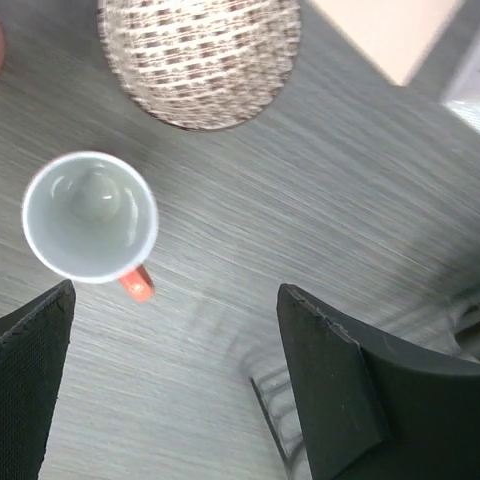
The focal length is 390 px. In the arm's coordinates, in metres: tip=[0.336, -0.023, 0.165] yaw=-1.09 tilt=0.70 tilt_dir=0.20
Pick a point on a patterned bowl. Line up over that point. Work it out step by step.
Patterned bowl: at (222, 72)
Going straight down, the gripper lands at: (153, 250)
Error right in the image ≈ 0.049 m
Error up in the image ≈ 0.101 m
Image right, in the arm's axes = (cos(yaw), sin(yaw)) = (cos(-1.09), sin(-1.09)) = (0.462, -0.887)
Image up, in the arm's axes = (-sin(yaw), cos(yaw)) = (0.887, 0.462)
Move = error right × image right + error up × image up = 0.049 × (0.462, -0.887) + 0.101 × (0.887, 0.462) = (0.112, 0.003) m
Goal = tip + move = (0.336, -0.023) + (0.112, 0.003) = (0.448, -0.020) m
Length of the move = √(0.112² + 0.003²) = 0.112 m
Lined up already (within 0.02 m)? 0.112 ≥ 0.02, so no
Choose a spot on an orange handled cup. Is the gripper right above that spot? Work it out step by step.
Orange handled cup: at (89, 210)
Going straight down, the gripper lands at: (153, 250)
Error right in the image ≈ -0.033 m
Error up in the image ≈ 0.013 m
Image right, in the arm's axes = (cos(yaw), sin(yaw)) = (cos(-1.09), sin(-1.09)) = (0.462, -0.887)
Image up, in the arm's axes = (-sin(yaw), cos(yaw)) = (0.887, 0.462)
Move = error right × image right + error up × image up = -0.033 × (0.462, -0.887) + 0.013 × (0.887, 0.462) = (-0.004, 0.035) m
Goal = tip + move = (0.336, -0.023) + (-0.004, 0.035) = (0.332, 0.012) m
Length of the move = √((-0.004)² + 0.035²) = 0.035 m
Lined up (within 0.02 m)? 0.035 ≥ 0.02, so no
